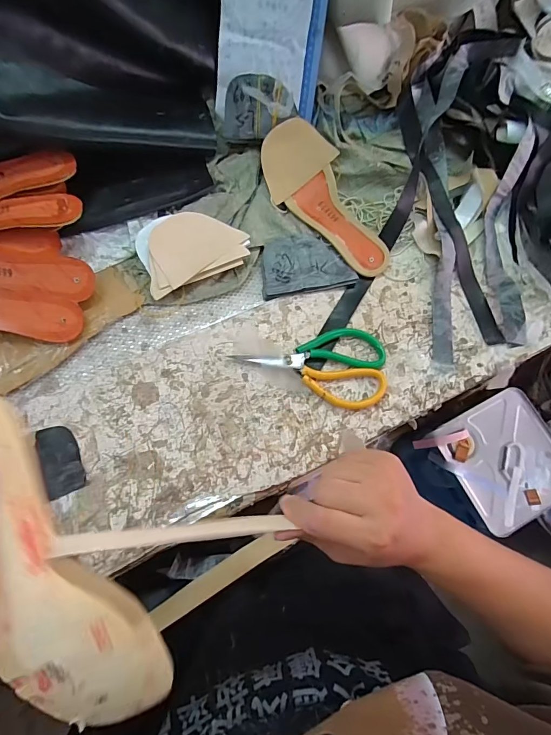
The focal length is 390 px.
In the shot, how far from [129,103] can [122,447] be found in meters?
0.47

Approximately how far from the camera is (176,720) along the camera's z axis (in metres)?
0.35

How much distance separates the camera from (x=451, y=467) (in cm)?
87.2

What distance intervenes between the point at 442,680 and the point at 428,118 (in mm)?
680

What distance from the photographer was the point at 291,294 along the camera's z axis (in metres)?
0.53

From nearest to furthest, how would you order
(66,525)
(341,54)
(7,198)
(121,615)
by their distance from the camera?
(121,615)
(66,525)
(7,198)
(341,54)

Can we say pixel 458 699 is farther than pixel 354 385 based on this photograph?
No

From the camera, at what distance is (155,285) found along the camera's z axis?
1.666 ft

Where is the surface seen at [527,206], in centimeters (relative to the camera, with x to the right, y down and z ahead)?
(38.4, -24.6, 59.9)

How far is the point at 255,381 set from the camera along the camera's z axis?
481 millimetres

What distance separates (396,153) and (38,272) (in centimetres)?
53.9

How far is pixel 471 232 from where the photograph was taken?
0.57 m

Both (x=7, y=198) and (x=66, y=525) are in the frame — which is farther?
(x=7, y=198)

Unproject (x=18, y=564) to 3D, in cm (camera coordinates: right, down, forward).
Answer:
(-15.9, 12.2, 24.3)

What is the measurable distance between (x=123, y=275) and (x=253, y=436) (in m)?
0.28

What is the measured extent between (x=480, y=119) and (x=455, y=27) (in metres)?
0.32

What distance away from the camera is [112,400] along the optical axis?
46.8 centimetres

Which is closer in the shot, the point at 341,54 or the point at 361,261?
the point at 361,261

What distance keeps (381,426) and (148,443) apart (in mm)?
272

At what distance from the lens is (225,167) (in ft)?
1.91

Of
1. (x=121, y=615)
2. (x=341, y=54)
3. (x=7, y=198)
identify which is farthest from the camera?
(x=341, y=54)

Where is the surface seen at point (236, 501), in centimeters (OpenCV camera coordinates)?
(-4.3, 14.7, 43.0)

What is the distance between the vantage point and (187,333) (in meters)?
0.50
